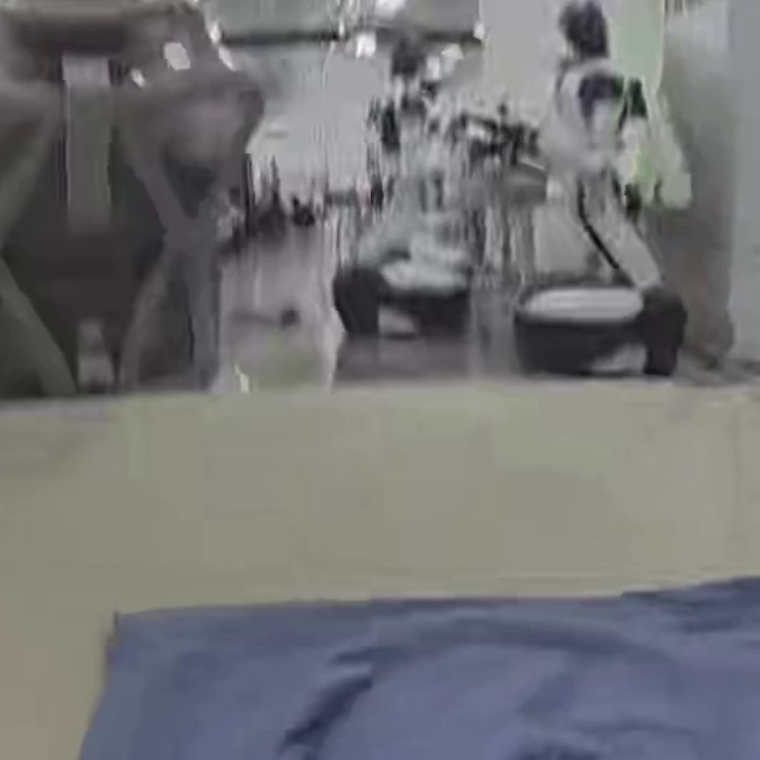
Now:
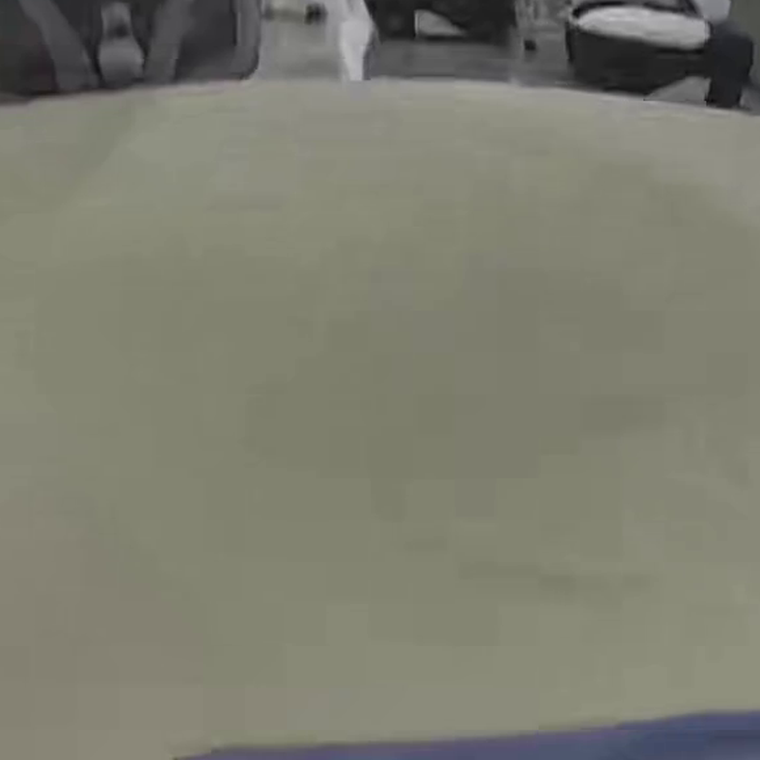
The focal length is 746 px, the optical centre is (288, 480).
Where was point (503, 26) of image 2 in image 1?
[458, 319]
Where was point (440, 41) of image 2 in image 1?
[400, 338]
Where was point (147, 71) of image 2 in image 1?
[117, 381]
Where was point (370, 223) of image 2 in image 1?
[251, 507]
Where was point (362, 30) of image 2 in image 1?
[334, 329]
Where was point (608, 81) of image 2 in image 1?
[548, 363]
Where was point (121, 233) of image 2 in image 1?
[70, 515]
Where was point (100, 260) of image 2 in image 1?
[52, 533]
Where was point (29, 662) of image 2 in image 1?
out of view
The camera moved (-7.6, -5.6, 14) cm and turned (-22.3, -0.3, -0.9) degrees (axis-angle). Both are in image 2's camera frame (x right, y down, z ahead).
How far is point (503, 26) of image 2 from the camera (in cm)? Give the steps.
In image 1: (458, 319)
Lens distortion: too large to triangulate
Estimated depth ≈ 293.0 cm
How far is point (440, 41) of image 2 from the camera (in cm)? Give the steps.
In image 1: (400, 338)
Lens distortion: too large to triangulate
Estimated depth ≈ 301.0 cm
